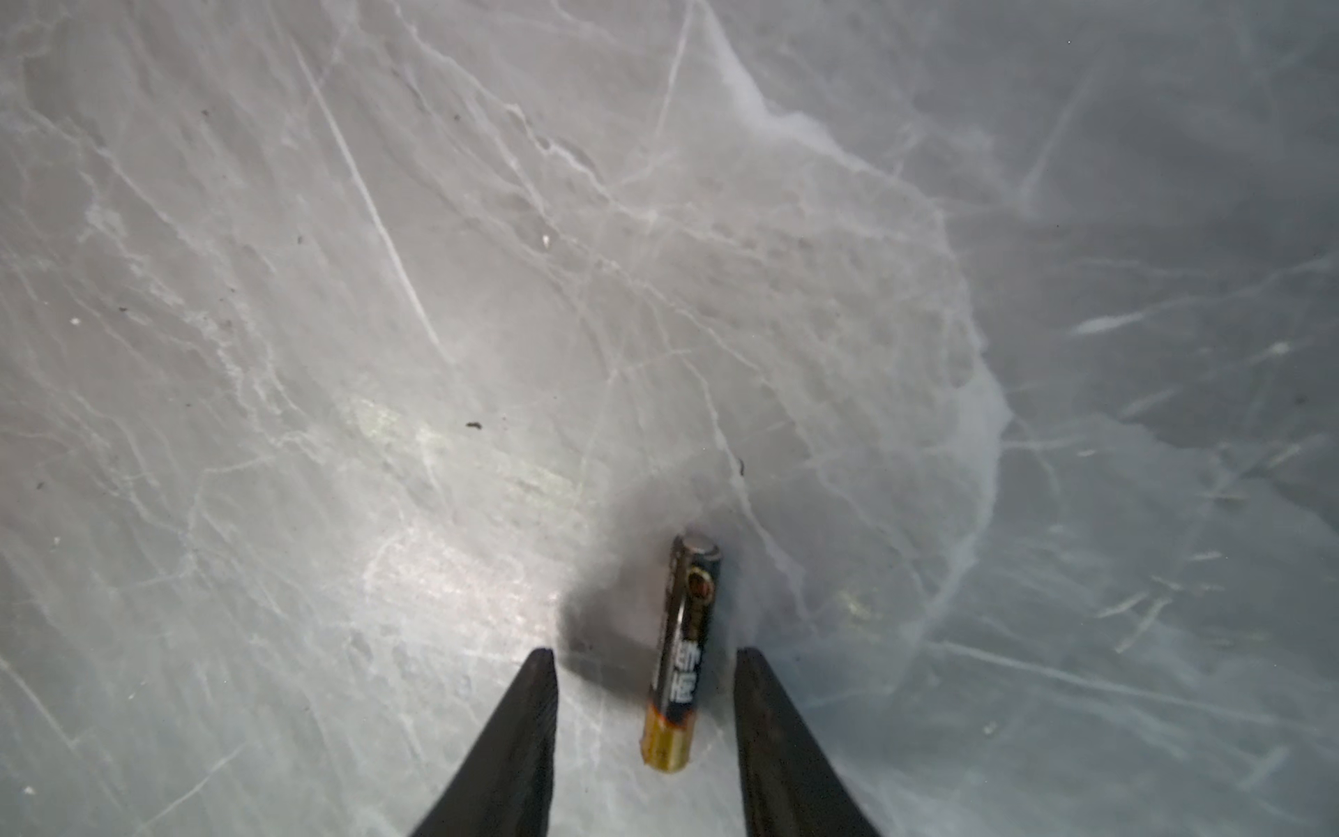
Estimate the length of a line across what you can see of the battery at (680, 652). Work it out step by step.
True size ≈ 4.5 cm
Edges: (662, 771), (699, 535)
Apparent size = √((699 − 662)² + (771 − 535)²) = 239 px
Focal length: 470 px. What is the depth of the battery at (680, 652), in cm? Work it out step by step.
Distance from the camera = focal length × true size ÷ apparent size = 470 × 4.5 ÷ 239 = 8.8 cm
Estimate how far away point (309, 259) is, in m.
0.101
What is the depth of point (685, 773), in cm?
10.4
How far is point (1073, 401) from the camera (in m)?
0.087
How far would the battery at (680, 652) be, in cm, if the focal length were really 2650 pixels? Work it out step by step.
Distance from the camera = focal length × true size ÷ apparent size = 2650 × 4.5 ÷ 239 = 49.9 cm
